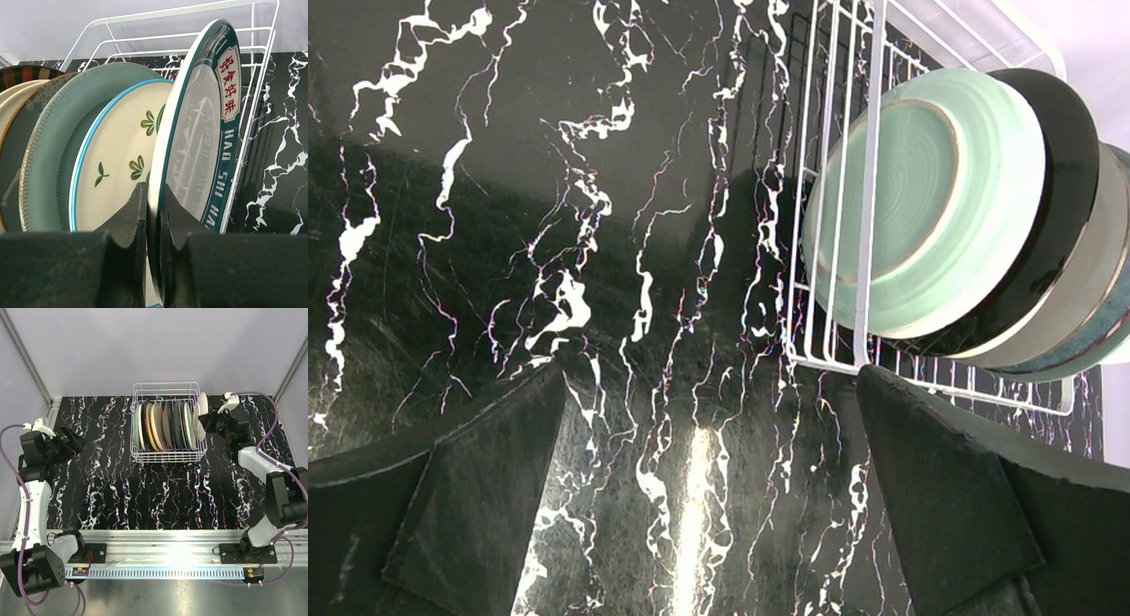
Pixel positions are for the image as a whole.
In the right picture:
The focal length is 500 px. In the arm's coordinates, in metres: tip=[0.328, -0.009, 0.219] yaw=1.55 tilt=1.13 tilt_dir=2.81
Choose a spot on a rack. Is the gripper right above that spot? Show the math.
Rack: at (870, 193)
Where the gripper would land: (537, 385)
Offset right in the picture: about 0.183 m
Offset up in the picture: about 0.135 m
Picture right, in the arm's axes = (cos(yaw), sin(yaw)) = (cos(1.55), sin(1.55)) = (0.021, 1.000)
Picture up, in the arm's axes = (-sin(yaw), cos(yaw)) = (-1.000, 0.021)
Move = offset right * picture right + offset up * picture up = 0.183 * (0.021, 1.000) + 0.135 * (-1.000, 0.021) = (-0.131, 0.186) m
Goal = tip + move = (0.328, -0.009) + (-0.131, 0.186) = (0.197, 0.177) m
Distance to move = sqrt((-0.131)^2 + 0.186^2) = 0.228 m
Lined up (within 0.02 m)? 0.228 >= 0.02, so no
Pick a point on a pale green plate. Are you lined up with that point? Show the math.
Pale green plate: at (913, 219)
Where the gripper would land: (537, 385)
Offset right in the picture: about 0.197 m
Offset up in the picture: about 0.112 m
Picture right, in the arm's axes = (cos(yaw), sin(yaw)) = (cos(1.55), sin(1.55)) = (0.021, 1.000)
Picture up, in the arm's axes = (-sin(yaw), cos(yaw)) = (-1.000, 0.021)
Move = offset right * picture right + offset up * picture up = 0.197 * (0.021, 1.000) + 0.112 * (-1.000, 0.021) = (-0.108, 0.199) m
Goal = tip + move = (0.328, -0.009) + (-0.108, 0.199) = (0.220, 0.190) m
Distance to move = sqrt((-0.108)^2 + 0.199^2) = 0.226 m
Lined up (within 0.02 m)? 0.226 >= 0.02, so no
